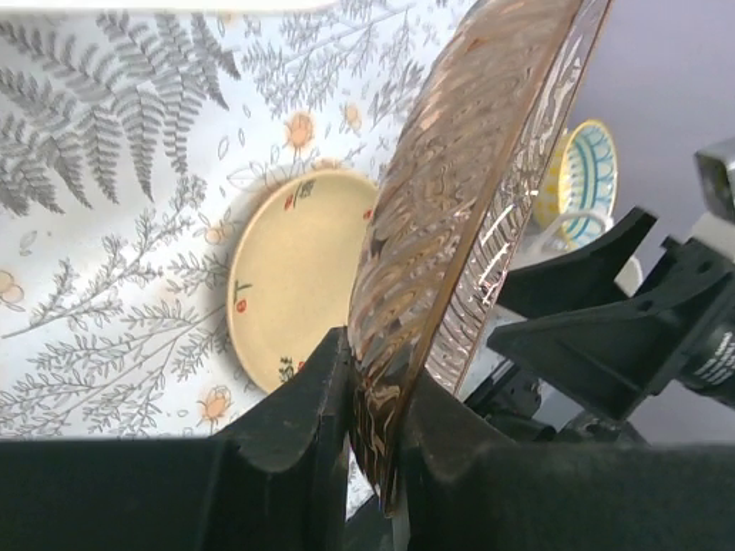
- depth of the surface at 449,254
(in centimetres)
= 11.5
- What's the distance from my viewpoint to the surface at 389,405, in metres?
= 0.112
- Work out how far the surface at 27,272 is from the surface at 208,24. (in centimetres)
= 15.5
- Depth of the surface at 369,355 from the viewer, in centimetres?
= 12.0
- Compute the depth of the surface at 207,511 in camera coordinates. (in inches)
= 1.4
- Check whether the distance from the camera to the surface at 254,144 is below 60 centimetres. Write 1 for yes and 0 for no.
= 1
